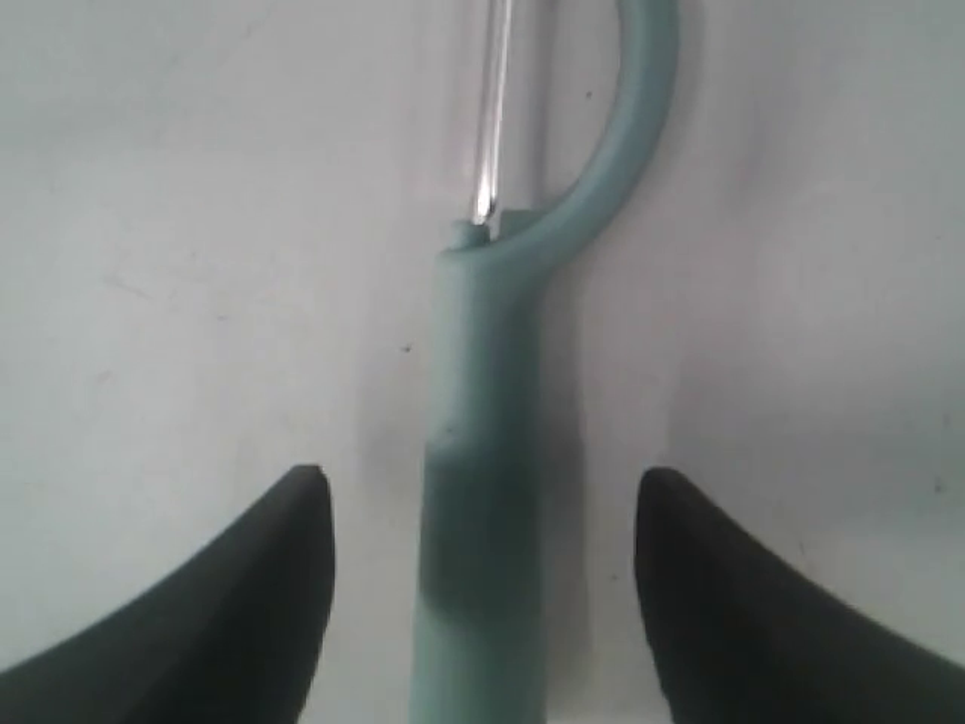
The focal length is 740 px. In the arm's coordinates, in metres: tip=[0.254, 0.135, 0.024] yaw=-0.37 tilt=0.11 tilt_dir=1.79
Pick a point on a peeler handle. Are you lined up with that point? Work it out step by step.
Peeler handle: pixel (486, 498)
Where the gripper would land: (477, 525)
Error right in the image ≈ 0.001 m
Error up in the image ≈ 0.005 m
Image right, in the arm's axes = (cos(yaw), sin(yaw)) = (cos(-0.37), sin(-0.37)) = (0.932, -0.362)
Image up, in the arm's axes = (-sin(yaw), cos(yaw)) = (0.362, 0.932)
Move = error right · image right + error up · image up = 0.001 · (0.932, -0.362) + 0.005 · (0.362, 0.932) = (0.003, 0.004) m
New position = tip + move = (0.254, 0.135) + (0.003, 0.004) = (0.257, 0.139) m
Length of the move = √(0.003² + 0.004²) = 0.005 m
Lined up (within 0.02 m)? 0.005 < 0.02, so yes
